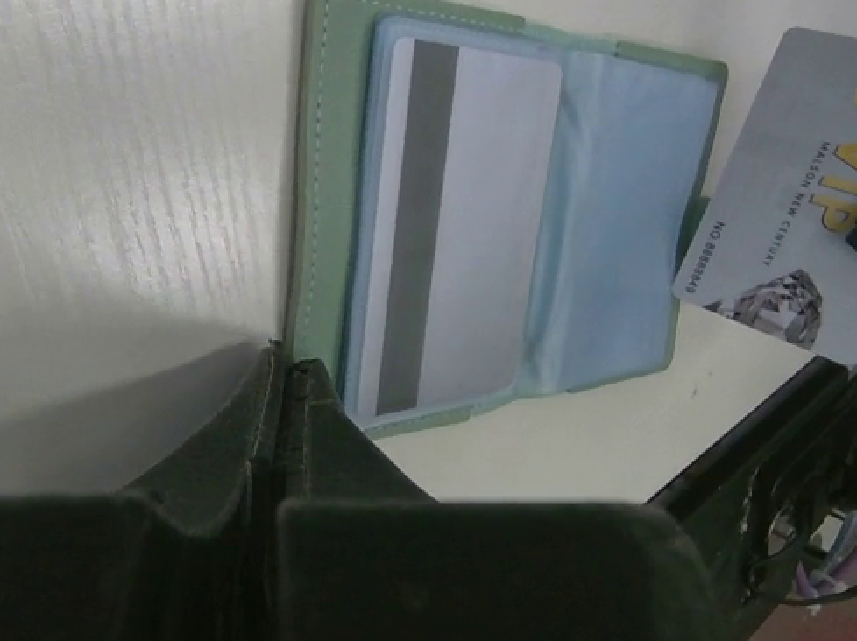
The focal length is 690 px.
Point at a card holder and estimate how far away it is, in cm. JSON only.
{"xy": [500, 176], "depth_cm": 16.6}
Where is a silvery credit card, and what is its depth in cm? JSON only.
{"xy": [772, 263], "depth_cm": 20.4}
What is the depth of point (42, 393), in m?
0.123
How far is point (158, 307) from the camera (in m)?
0.132
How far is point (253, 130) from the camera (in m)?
0.135
